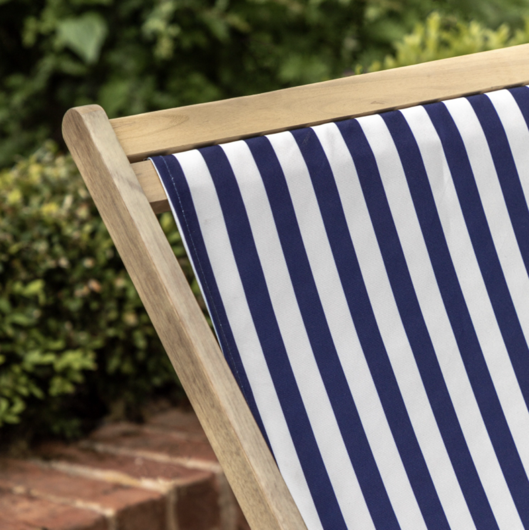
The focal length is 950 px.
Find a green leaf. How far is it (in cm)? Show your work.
Location: (83, 35)
Edge pixels: (60, 20), (101, 46)
Apparent size = sqrt((101 - 60)**2 + (46 - 20)**2) = 49 px
True size ~ 5.5 cm
Distance = focal length * true size / apparent size = 950 * 5.5 / 49 = 106.6 cm
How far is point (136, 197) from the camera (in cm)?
44.0
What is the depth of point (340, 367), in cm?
46.7
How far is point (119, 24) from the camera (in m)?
1.153
